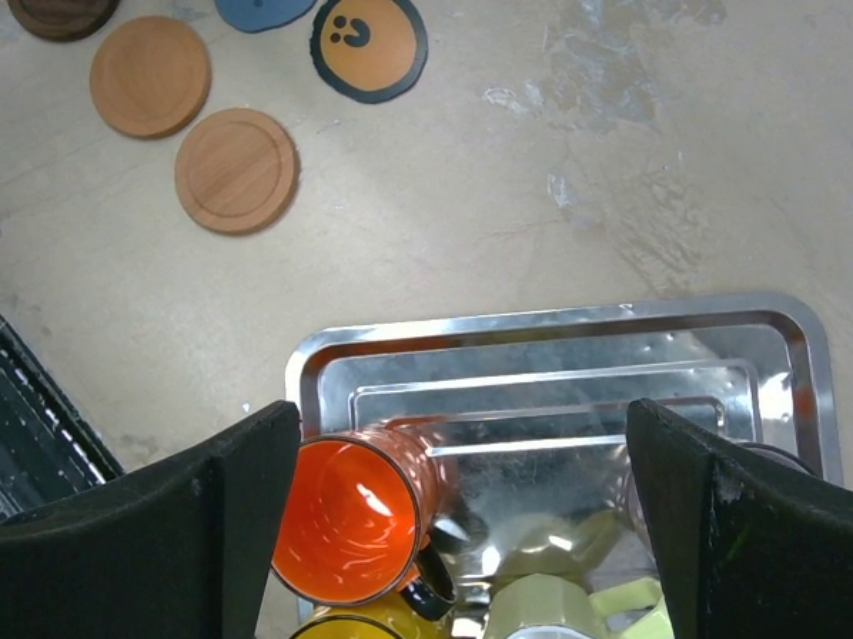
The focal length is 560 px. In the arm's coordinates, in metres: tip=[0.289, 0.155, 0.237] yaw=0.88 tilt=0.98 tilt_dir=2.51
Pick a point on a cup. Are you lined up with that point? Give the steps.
Cup: at (549, 635)
Spot straight below the gripper: (494, 403)
Error right in the picture ≈ 0.029 m
Error up in the picture ≈ -0.106 m
Picture right, in the arm's axes = (cos(yaw), sin(yaw)) = (cos(0.88), sin(0.88)) = (0.637, 0.771)
Picture up, in the arm's axes = (-sin(yaw), cos(yaw)) = (-0.771, 0.637)
Move = error right · picture right + error up · picture up = 0.029 · (0.637, 0.771) + (-0.106) · (-0.771, 0.637) = (0.100, -0.045) m
New position = tip + move = (0.289, 0.155) + (0.100, -0.045) = (0.389, 0.110) m
Length of the move = √(0.100² + (-0.045)²) = 0.110 m
Lined up (within 0.02 m)? 0.110 ≥ 0.02, so no
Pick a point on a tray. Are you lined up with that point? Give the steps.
Tray: at (518, 398)
Spot straight below the gripper: (494, 403)
Error right in the picture ≈ 0.016 m
Error up in the picture ≈ 0.003 m
Picture right, in the arm's axes = (cos(yaw), sin(yaw)) = (cos(0.88), sin(0.88)) = (0.637, 0.771)
Picture up, in the arm's axes = (-sin(yaw), cos(yaw)) = (-0.771, 0.637)
Move = error right · picture right + error up · picture up = 0.016 · (0.637, 0.771) + 0.003 · (-0.771, 0.637) = (0.008, 0.014) m
New position = tip + move = (0.289, 0.155) + (0.008, 0.014) = (0.297, 0.169) m
Length of the move = √(0.008² + 0.014²) = 0.016 m
Lined up (within 0.02 m)? 0.016 < 0.02, so yes
